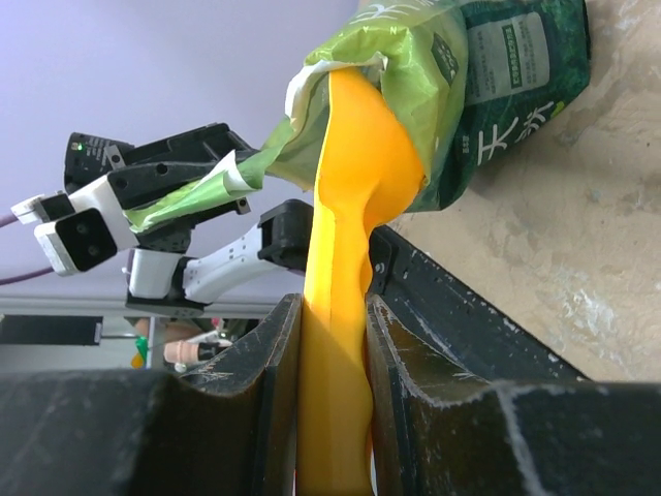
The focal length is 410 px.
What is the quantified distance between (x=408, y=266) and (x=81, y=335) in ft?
3.240

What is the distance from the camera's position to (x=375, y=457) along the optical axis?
9.8cm

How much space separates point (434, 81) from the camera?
185 mm

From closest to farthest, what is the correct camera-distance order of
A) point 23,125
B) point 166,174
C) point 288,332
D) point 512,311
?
point 288,332 < point 166,174 < point 512,311 < point 23,125

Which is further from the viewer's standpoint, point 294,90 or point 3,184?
point 3,184

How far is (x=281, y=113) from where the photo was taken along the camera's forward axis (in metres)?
0.774

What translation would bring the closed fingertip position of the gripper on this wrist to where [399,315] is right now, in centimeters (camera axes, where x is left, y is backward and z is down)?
(-7.2, -32.8, 5.4)

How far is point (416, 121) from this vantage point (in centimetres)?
18.6

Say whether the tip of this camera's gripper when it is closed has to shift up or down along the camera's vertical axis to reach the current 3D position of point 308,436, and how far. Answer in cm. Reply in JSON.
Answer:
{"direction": "down", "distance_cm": 2.8}

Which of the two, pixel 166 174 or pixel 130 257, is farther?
pixel 130 257

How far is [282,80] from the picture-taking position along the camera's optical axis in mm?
752

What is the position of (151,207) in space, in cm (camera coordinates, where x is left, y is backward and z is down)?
(13.3, -28.8, -3.4)

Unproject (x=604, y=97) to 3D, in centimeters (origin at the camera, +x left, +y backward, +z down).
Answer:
(-16.8, -25.3, -9.9)

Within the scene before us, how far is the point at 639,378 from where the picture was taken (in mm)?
223

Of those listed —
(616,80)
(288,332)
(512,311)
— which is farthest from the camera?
(512,311)

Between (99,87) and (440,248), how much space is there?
24.90 inches

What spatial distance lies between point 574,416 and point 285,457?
0.074 m

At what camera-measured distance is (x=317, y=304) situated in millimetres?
126

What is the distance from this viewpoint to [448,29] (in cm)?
21.3

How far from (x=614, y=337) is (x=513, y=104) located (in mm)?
160

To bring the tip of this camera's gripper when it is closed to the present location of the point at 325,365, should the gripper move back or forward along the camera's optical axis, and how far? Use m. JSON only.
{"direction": "back", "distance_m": 0.036}

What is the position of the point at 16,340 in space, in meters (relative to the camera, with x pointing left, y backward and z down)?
(0.808, -1.004, 0.215)

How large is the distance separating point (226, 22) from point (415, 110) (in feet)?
2.136

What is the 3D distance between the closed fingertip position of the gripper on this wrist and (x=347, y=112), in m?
0.086

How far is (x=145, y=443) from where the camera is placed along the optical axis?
34 mm
